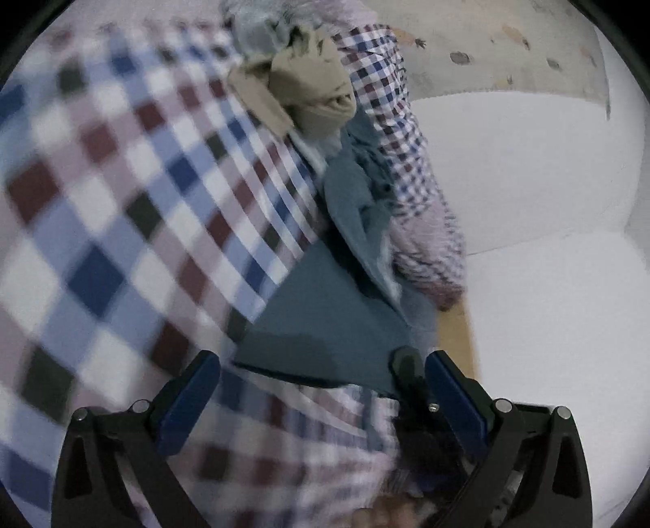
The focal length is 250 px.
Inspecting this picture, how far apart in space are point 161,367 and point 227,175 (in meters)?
0.150

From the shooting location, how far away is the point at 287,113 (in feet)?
0.878

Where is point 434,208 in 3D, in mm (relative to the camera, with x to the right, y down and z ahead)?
(423, -269, 827)

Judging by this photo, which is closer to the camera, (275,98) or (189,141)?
(189,141)

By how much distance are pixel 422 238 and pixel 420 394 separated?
0.839m

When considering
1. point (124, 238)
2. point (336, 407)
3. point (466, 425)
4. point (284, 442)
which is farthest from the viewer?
point (336, 407)

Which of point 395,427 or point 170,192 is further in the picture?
point 395,427

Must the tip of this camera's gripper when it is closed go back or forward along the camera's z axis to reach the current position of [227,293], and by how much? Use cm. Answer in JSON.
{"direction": "forward", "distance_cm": 3.2}

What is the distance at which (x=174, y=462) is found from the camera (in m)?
0.080

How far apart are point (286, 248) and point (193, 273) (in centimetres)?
12.5

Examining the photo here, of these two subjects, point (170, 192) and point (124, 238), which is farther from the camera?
point (170, 192)

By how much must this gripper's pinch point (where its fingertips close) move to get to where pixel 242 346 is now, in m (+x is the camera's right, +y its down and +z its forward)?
(-0.053, 0.010, 0.032)

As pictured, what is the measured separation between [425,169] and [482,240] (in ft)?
3.095

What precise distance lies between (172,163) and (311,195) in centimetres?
22.7

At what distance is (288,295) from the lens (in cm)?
22.3

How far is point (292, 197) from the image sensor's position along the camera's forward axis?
0.925 ft

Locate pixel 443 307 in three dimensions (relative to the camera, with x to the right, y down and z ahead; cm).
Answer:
(65.1, 13.7, 120.6)

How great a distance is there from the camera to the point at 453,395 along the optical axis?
0.245 feet

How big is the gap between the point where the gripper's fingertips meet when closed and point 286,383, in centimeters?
8.7

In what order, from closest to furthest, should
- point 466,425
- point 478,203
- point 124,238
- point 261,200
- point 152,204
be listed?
point 466,425 → point 124,238 → point 152,204 → point 261,200 → point 478,203

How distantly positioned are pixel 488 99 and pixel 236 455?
1405mm

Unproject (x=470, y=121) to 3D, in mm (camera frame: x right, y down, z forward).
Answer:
(713, -761, 845)

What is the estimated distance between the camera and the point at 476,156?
976 mm

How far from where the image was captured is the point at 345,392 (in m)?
0.367

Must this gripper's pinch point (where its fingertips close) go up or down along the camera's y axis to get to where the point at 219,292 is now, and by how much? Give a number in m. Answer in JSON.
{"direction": "up", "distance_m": 0.027}

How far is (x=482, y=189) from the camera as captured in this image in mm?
1106

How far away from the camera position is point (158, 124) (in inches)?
4.34
